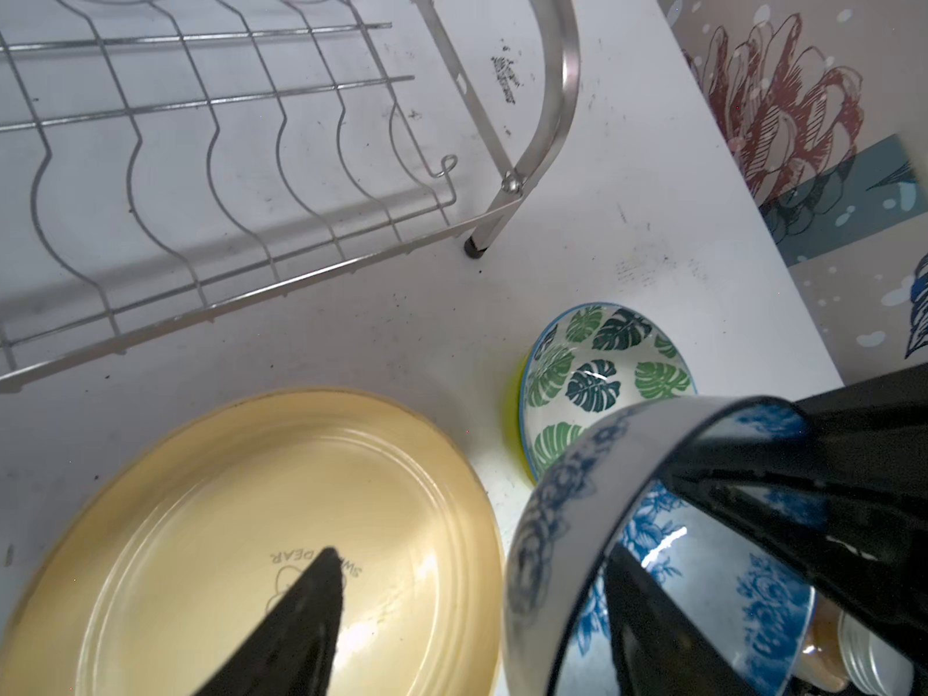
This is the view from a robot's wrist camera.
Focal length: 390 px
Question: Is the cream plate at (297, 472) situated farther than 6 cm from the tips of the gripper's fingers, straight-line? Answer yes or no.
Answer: Yes

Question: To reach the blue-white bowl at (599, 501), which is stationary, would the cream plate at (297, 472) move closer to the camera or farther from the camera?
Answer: Closer

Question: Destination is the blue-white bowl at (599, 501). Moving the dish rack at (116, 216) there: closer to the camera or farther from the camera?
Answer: Closer

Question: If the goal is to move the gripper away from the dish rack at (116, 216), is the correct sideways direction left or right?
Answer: Right

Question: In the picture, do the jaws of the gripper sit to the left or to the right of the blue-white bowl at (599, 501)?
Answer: Left

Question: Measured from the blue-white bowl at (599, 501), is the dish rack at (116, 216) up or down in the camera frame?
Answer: Up

